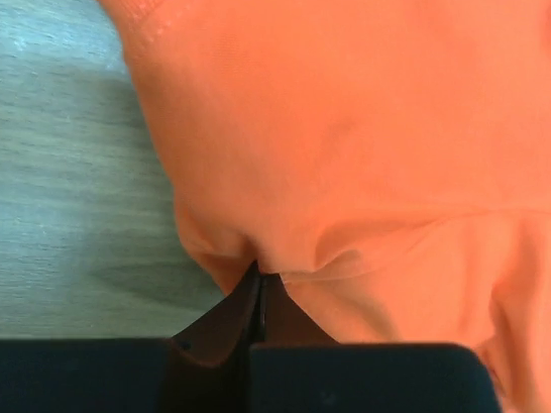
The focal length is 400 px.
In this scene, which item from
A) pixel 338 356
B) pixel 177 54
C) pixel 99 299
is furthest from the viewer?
pixel 99 299

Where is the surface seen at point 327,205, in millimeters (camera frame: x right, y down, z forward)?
(19, 0, 144)

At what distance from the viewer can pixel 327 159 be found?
0.140 metres

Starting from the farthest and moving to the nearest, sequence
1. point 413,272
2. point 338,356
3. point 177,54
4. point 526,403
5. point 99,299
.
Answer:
point 526,403 → point 413,272 → point 99,299 → point 177,54 → point 338,356

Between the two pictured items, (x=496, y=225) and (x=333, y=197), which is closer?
(x=333, y=197)

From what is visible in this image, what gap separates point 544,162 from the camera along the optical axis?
17.4 cm

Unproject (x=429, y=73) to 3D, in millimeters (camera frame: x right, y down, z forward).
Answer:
(57, -49, 147)

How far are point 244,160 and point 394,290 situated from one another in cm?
8.6

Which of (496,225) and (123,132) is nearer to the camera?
(123,132)

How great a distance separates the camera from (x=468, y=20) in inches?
5.71

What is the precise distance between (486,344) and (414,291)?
0.063m

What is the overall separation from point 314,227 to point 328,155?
26mm

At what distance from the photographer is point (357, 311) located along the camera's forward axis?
16.5cm

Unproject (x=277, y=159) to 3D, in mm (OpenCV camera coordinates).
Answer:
(1, -16, 133)

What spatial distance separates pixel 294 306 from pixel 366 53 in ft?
0.298

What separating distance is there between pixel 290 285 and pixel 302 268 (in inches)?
0.53

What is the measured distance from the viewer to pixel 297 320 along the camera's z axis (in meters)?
0.090

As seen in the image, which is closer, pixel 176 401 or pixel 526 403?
pixel 176 401

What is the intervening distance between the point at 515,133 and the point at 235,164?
122 mm

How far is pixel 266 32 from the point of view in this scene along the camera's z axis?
12.4 cm

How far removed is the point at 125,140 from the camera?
0.130m

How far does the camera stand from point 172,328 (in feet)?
0.496

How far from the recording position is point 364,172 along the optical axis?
0.146 m
